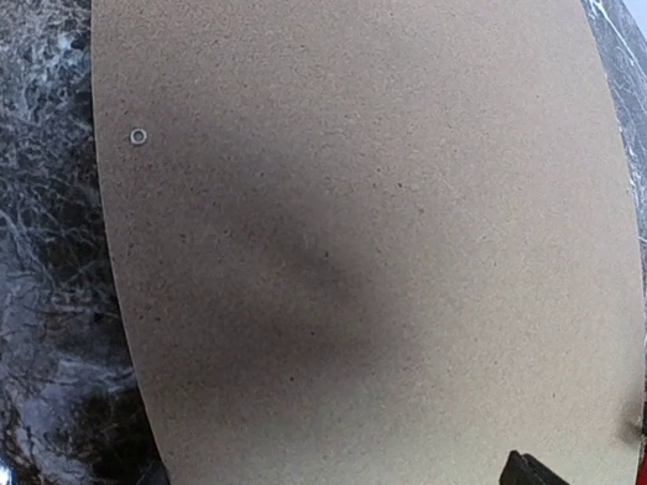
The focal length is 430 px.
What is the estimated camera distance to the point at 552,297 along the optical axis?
6.88 inches

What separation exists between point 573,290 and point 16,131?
230 mm

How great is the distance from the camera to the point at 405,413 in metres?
0.127

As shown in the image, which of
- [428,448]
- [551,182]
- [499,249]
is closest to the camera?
[428,448]

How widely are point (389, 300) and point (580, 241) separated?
13.2 centimetres

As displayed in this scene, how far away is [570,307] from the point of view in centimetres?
18.3

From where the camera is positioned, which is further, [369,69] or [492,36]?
[492,36]

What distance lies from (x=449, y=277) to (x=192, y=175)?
0.296 ft

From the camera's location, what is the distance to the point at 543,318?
0.170 m

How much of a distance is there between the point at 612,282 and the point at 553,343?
82 mm

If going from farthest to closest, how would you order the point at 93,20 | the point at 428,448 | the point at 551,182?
1. the point at 551,182
2. the point at 428,448
3. the point at 93,20

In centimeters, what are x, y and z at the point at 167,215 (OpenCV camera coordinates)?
(-3.8, -0.7, 9.9)

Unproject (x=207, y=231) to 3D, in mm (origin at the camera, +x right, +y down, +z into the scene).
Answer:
(-29, -3, 104)

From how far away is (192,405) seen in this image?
0.097 meters

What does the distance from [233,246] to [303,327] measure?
0.095 feet

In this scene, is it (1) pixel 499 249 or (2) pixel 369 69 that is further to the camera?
(1) pixel 499 249

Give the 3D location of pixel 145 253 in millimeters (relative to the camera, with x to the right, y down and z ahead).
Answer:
(-43, 2, 96)

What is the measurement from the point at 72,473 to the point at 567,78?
282 mm

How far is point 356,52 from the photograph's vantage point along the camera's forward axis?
0.131 metres

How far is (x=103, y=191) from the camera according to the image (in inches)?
3.64

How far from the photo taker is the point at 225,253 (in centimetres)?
10.5

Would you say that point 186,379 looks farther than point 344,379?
No

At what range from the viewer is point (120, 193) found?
0.309 feet
